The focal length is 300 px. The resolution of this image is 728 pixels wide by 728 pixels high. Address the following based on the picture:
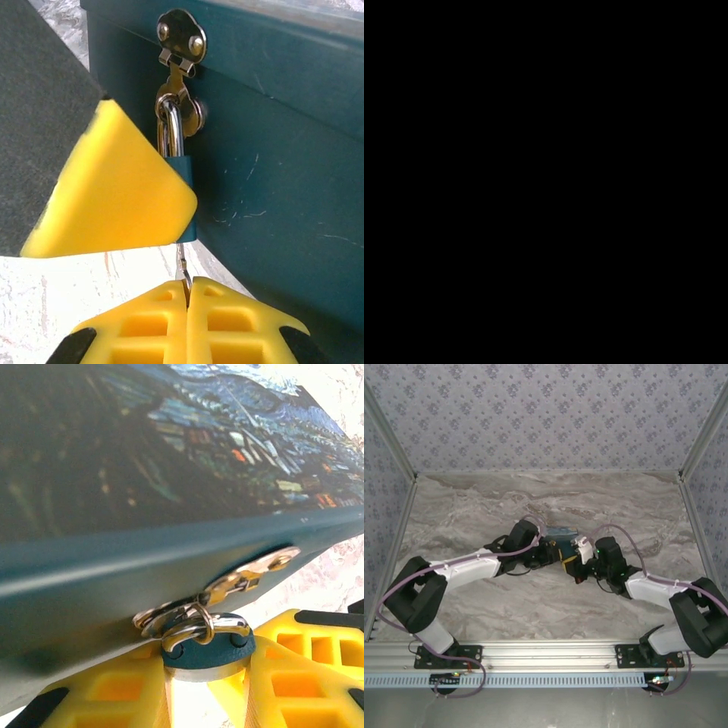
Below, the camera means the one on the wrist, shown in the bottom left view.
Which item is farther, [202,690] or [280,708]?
[202,690]

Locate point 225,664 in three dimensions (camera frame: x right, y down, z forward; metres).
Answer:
(0.011, 0.030, 0.074)

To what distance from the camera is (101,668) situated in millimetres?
73

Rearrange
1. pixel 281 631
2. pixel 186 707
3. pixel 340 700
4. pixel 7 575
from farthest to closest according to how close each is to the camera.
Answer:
pixel 186 707
pixel 281 631
pixel 340 700
pixel 7 575

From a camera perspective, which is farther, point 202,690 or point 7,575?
point 202,690

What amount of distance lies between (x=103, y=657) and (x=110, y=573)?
0.051m

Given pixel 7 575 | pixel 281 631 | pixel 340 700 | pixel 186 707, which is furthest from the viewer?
pixel 186 707

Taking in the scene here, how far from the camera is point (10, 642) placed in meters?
0.046

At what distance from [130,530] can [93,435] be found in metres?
0.019

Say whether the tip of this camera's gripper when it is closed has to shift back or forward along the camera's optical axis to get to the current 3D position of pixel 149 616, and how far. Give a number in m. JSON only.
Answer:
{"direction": "back", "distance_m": 0.025}

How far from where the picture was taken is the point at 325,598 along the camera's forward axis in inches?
15.29

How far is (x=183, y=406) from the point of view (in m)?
0.069

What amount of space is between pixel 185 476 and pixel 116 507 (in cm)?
1.7

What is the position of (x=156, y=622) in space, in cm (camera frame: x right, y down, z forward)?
(-0.6, 1.8, 7.1)

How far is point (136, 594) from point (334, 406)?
42.6cm

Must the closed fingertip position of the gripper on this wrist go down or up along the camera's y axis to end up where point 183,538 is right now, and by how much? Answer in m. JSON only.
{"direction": "up", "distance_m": 0.036}

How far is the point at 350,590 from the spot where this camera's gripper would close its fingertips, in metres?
0.448

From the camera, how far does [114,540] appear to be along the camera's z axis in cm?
4.2

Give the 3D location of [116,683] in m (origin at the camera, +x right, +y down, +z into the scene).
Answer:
(-0.015, 0.033, 0.072)

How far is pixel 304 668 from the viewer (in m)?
0.069

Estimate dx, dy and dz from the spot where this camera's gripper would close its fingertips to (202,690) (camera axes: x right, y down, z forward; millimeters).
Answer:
(8, 79, 141)

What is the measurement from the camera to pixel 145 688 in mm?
64

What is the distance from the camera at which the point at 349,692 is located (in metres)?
0.058

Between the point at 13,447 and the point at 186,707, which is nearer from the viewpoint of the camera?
the point at 13,447

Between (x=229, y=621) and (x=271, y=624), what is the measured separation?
0.047m

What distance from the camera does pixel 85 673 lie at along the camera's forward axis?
71mm
